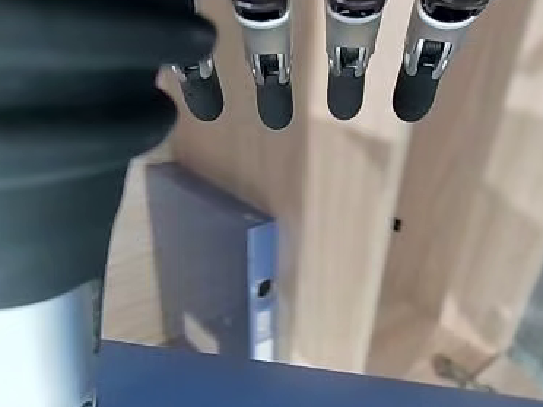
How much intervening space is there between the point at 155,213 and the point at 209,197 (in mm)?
110

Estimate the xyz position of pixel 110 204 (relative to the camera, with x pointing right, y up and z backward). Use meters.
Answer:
(-0.022, 0.000, -0.061)

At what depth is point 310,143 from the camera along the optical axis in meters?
0.400

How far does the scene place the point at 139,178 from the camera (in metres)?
0.546

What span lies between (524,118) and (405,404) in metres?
0.561

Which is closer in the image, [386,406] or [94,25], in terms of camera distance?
[94,25]

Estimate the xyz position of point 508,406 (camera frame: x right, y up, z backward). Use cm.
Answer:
(6.0, -5.1, -11.7)

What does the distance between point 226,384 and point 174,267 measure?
18.86 inches

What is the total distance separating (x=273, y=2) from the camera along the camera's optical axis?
0.437 ft

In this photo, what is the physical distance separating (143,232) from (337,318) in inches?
10.78

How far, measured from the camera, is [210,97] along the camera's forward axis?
0.171 m

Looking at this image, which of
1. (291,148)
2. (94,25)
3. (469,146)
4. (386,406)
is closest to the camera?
(94,25)

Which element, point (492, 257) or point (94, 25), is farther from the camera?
point (492, 257)

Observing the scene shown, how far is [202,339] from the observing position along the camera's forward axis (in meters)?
0.588

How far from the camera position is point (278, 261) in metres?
0.477

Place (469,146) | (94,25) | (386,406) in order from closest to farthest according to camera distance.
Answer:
(94,25) → (386,406) → (469,146)

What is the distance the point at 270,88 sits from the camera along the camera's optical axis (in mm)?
175

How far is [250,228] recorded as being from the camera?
1.488 feet

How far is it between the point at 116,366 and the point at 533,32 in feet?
1.937

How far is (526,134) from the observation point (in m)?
0.584

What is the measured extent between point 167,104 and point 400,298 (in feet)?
2.475

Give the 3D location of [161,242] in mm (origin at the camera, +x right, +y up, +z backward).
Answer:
(-143, -51, -586)

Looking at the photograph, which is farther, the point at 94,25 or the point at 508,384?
the point at 508,384
